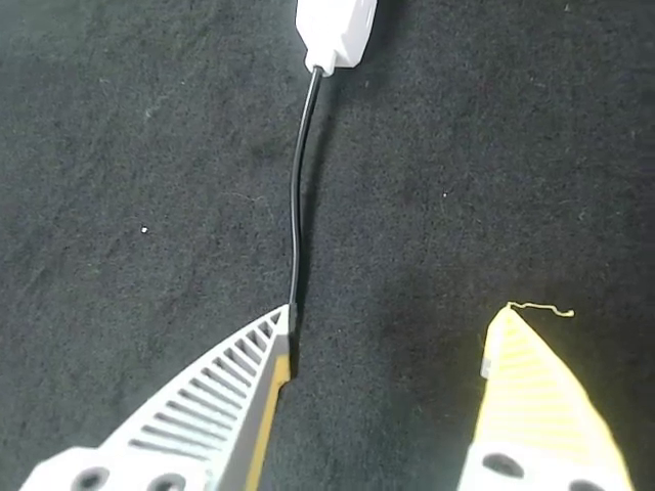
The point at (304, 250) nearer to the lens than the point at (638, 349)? Nope.
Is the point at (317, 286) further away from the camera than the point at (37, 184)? Nope.
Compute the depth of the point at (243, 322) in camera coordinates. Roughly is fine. ~7 in.
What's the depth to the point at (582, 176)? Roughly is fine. ~6 in.
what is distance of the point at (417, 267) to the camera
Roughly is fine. ~6 in.
